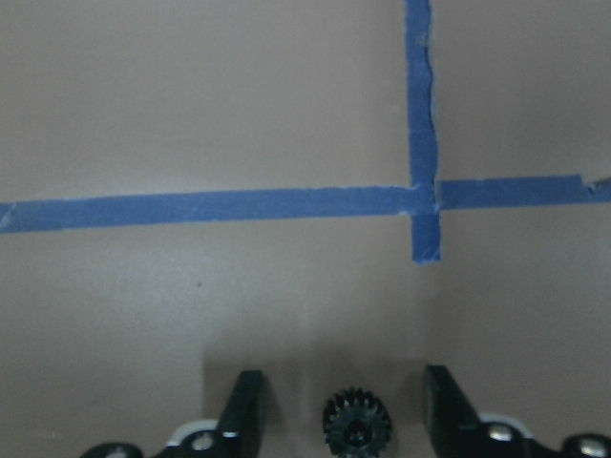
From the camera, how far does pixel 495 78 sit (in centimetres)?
15.0

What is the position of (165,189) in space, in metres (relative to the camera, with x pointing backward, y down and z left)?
(-0.148, -0.014, 0.047)

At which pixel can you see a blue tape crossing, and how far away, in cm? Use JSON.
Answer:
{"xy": [422, 199], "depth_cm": 15.0}

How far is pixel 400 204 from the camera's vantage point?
15.0 centimetres

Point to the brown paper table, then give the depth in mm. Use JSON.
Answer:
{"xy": [192, 114], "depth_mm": 147}

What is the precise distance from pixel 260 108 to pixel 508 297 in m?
0.106

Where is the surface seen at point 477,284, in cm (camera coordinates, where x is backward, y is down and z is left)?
(-15.2, 1.9, -5.8)

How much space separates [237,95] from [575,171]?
11.8 cm

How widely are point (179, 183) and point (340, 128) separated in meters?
0.057

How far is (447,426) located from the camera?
5.09 inches

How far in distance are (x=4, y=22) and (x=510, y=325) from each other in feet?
0.649

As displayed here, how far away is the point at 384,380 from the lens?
0.498 ft

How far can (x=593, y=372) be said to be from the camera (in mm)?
154

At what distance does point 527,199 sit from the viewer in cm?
15.2

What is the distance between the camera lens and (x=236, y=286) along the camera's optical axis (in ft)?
0.490

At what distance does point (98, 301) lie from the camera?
0.485 feet
